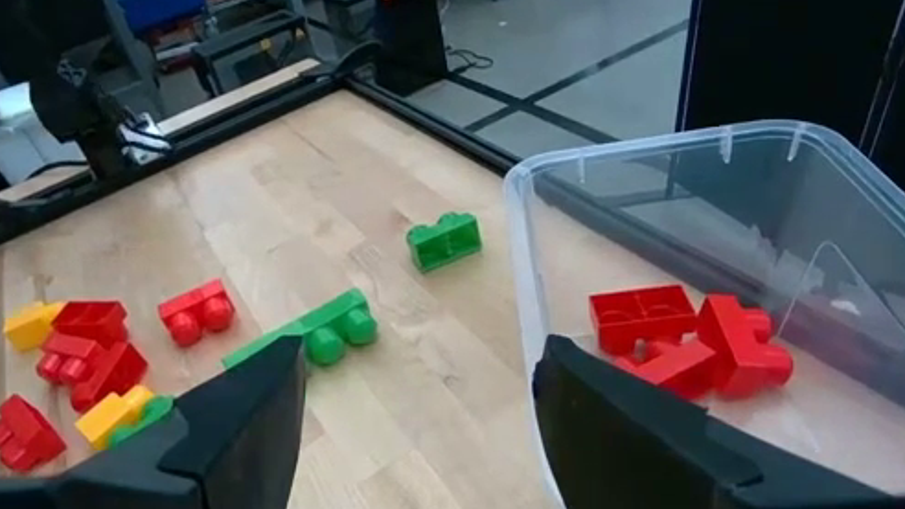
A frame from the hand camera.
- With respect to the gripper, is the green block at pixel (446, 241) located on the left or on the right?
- Going by the photo, right.
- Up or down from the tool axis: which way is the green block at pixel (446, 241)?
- In the gripper's own frame, the vertical direction toward the green block at pixel (446, 241) is down.
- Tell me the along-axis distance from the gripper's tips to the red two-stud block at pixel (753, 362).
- Approximately 21.8 centimetres.
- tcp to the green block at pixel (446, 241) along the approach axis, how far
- The green block at pixel (446, 241) is 41.7 centimetres ahead.
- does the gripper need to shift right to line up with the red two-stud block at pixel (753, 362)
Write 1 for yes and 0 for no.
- 1
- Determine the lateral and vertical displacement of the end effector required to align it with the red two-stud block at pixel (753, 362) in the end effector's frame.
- In the gripper's frame, pointing the fingers straight at the red two-stud block at pixel (753, 362) calls for a shift of 22.4 centimetres to the right and 13.2 centimetres down.
